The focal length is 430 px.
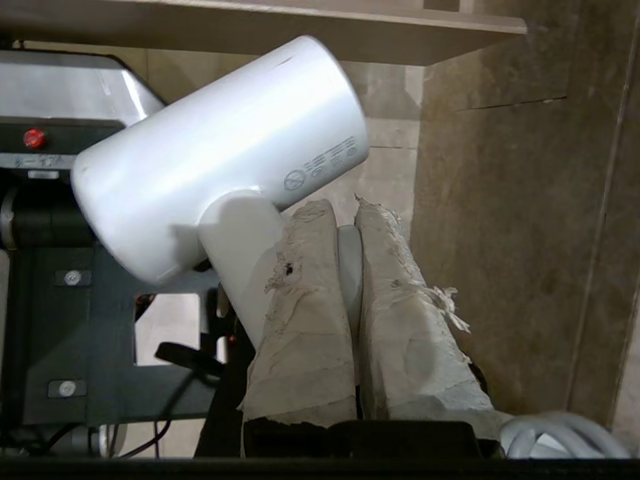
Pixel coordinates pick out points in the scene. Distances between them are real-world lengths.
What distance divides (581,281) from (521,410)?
0.22 metres

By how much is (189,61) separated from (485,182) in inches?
22.23

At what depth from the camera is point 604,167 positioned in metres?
0.46

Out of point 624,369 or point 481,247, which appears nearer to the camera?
point 624,369

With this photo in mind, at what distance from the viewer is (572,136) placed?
1.651 ft

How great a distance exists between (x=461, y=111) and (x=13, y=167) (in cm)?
72.6

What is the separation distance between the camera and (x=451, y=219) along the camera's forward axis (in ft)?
2.62

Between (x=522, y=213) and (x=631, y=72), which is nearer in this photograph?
(x=631, y=72)

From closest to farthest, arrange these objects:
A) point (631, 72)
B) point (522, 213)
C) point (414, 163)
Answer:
point (631, 72) → point (522, 213) → point (414, 163)

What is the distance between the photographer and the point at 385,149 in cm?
93.3

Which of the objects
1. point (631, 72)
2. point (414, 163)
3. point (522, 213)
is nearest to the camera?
point (631, 72)

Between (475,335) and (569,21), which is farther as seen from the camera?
(475,335)

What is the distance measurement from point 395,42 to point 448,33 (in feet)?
0.24

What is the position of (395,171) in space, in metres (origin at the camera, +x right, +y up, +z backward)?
(0.165, 0.153, -0.947)

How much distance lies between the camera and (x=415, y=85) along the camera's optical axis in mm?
893

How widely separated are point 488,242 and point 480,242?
0.02m

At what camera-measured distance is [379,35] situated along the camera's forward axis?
496 millimetres

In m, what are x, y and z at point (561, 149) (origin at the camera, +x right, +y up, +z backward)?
(0.292, 0.110, -0.520)

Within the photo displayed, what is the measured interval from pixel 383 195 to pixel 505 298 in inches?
15.51

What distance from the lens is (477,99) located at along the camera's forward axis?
27.77 inches

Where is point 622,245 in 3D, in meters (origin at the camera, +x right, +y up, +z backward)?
(0.308, -0.005, -0.439)

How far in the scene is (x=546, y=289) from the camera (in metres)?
0.55

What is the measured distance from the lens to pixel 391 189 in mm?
958
